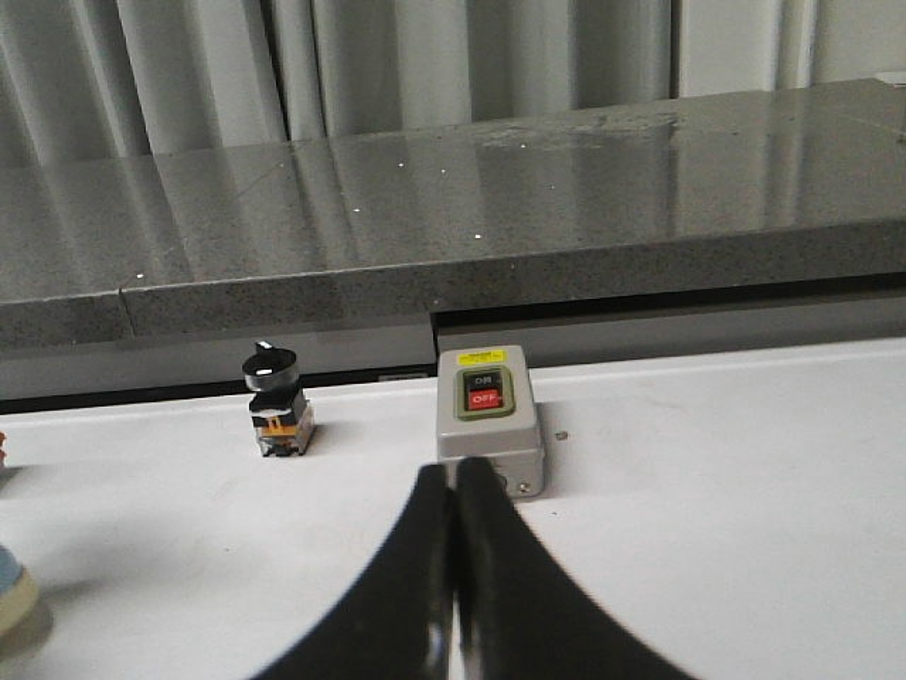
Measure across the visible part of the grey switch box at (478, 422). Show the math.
True size ≈ 5.7 cm
Endpoints: (436, 425), (537, 420)
Size in pixels = √((537 - 436)² + (425 - 420)²) = 101 px
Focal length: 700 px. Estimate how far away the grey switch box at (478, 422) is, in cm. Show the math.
Depth = focal length × true size / size in pixels = 700 × 5.7 / 101 = 39.5 cm
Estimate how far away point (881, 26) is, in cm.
101.2
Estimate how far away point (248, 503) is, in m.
0.424
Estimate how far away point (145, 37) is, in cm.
103.7
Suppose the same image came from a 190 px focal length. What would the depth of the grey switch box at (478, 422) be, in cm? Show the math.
Depth = focal length × true size / size in pixels = 190 × 5.7 / 101 = 10.7 cm
